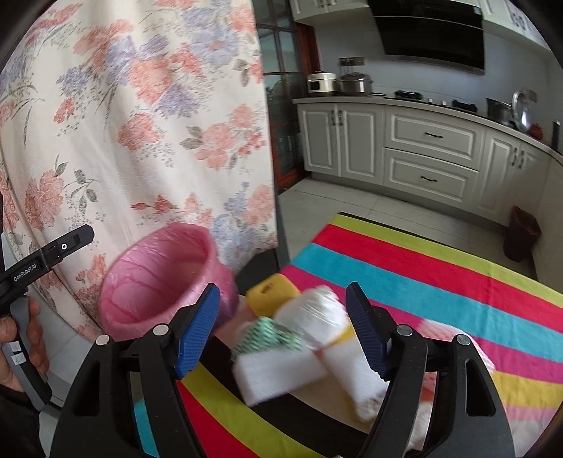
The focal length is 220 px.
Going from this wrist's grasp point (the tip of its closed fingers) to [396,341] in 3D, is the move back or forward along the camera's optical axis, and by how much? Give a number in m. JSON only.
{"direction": "back", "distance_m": 0.063}

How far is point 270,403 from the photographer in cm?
19.5

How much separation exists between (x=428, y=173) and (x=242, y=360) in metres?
1.613

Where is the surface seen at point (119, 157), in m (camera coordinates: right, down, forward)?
(-0.306, -0.141, 0.304)

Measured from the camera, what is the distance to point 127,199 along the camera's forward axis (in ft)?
1.153

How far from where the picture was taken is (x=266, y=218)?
661 mm

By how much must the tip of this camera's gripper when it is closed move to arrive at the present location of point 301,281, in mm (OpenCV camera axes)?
(29, 42, 214)

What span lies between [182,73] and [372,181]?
160.7 cm

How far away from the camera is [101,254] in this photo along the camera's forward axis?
31.9cm

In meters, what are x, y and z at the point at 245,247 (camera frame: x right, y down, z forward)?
(-0.112, 0.044, 0.644)

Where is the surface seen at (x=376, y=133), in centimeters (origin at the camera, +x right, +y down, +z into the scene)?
(68.7, -72.9, 136.8)

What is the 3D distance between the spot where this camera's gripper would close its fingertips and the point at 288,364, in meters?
0.124

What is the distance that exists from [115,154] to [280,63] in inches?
76.37

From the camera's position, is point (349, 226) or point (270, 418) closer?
point (270, 418)

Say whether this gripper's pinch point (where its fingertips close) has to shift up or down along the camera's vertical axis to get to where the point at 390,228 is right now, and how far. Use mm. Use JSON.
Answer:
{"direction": "up", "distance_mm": 45}

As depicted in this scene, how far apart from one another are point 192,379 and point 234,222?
0.422 m

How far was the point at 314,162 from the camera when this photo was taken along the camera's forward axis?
191.0 cm

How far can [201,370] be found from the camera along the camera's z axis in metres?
0.237

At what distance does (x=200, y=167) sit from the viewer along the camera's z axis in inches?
17.75

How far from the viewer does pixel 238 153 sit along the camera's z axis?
51.6cm

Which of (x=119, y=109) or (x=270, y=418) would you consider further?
(x=119, y=109)

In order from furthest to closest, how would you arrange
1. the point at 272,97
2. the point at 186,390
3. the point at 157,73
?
the point at 272,97, the point at 157,73, the point at 186,390

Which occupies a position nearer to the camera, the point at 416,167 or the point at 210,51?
the point at 210,51

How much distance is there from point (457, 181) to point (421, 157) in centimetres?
32.0

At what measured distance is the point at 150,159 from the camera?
331mm

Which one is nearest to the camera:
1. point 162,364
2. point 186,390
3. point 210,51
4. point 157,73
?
point 162,364

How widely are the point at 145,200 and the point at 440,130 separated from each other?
5.199 feet
